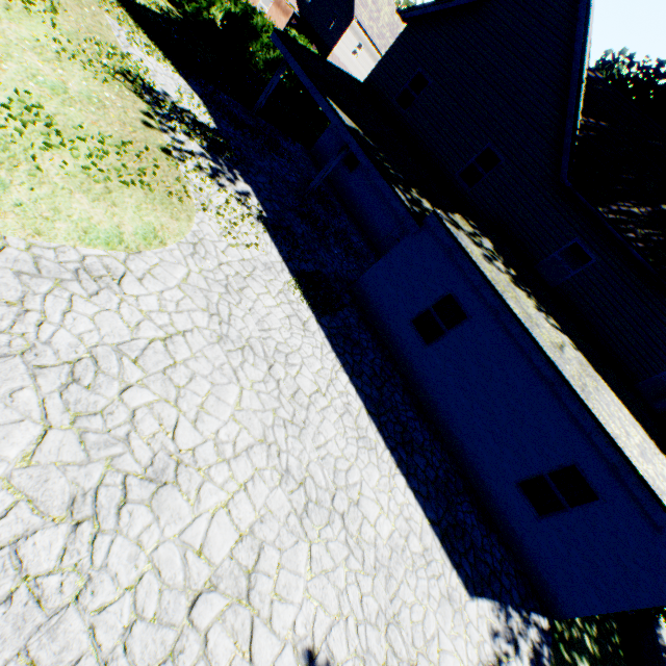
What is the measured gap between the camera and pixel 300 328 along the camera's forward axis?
7652mm

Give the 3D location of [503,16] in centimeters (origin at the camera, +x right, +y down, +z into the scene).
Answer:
(649, -1210, 1271)

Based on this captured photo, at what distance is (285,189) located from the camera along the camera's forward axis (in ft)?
39.8

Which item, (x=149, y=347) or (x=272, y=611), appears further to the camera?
(x=149, y=347)

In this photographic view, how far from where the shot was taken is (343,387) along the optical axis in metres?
7.50

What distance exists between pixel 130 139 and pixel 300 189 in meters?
6.89

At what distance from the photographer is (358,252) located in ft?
45.4

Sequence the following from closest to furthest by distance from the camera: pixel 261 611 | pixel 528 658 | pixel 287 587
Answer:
pixel 261 611 → pixel 287 587 → pixel 528 658

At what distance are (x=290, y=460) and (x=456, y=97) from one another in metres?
15.6

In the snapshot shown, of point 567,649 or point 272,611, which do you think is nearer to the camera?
point 272,611

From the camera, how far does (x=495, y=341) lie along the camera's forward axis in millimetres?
8609

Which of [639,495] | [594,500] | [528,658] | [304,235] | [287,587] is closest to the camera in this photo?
[287,587]

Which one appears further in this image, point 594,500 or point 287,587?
point 594,500

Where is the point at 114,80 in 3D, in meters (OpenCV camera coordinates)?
(-5.39, -6.23, 8.23)

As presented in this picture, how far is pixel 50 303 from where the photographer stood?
416 cm

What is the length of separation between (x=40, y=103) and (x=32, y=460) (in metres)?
6.50

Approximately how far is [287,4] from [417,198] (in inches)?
1247

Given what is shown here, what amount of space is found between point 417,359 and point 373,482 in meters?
4.39

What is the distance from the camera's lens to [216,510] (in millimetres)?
4113

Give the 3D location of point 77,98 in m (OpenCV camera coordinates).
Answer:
(-5.26, -4.83, 6.86)

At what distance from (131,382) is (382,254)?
1338 centimetres

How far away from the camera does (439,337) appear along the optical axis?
31.1 feet

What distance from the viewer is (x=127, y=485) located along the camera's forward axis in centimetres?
362
